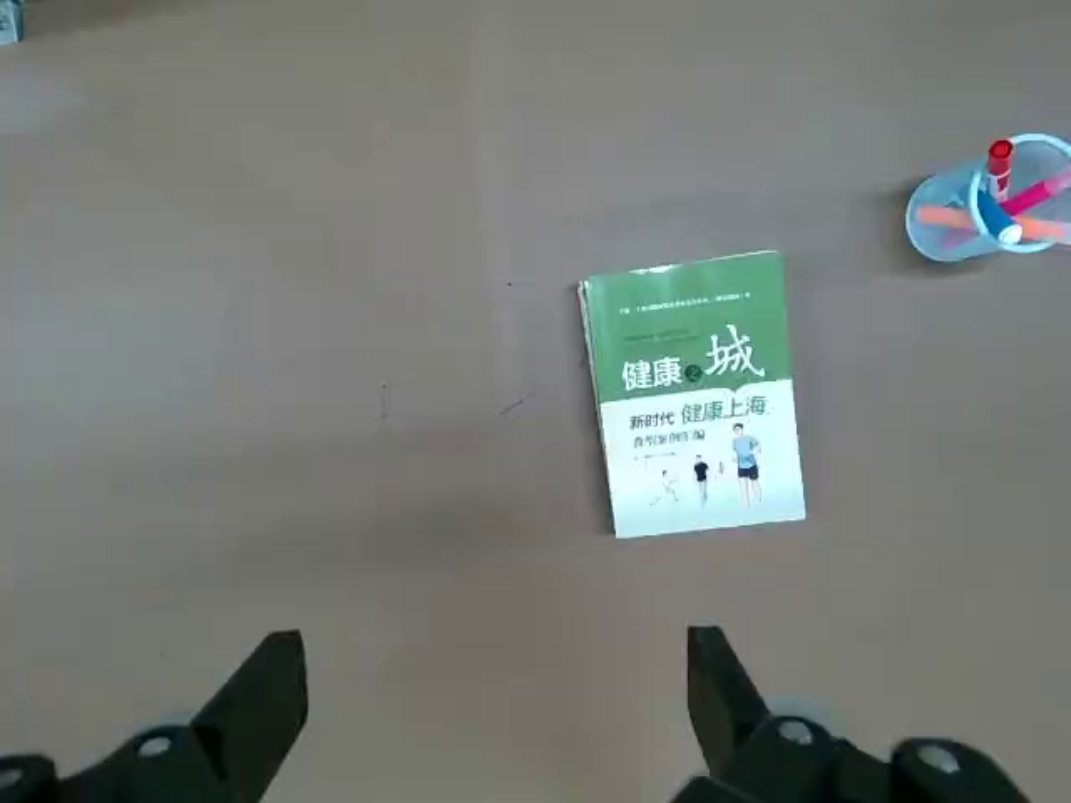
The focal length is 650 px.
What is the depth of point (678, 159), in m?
0.598
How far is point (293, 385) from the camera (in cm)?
63.1
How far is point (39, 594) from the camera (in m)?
0.659
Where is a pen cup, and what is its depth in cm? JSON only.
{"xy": [1043, 158], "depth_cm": 52.4}
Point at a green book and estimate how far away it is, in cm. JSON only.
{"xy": [690, 358], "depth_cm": 57.6}
